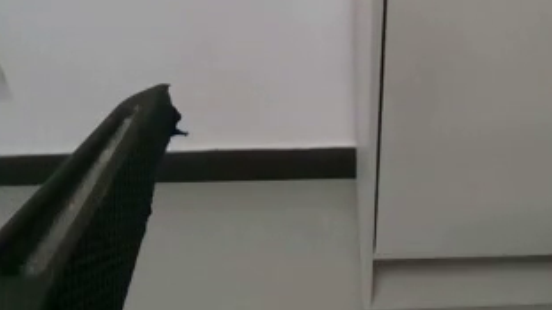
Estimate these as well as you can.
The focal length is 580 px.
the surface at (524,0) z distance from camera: 450 mm.
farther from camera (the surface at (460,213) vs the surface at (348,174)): The surface at (348,174).
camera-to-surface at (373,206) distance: 637 mm.
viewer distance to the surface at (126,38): 818 mm.
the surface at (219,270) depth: 879 mm.
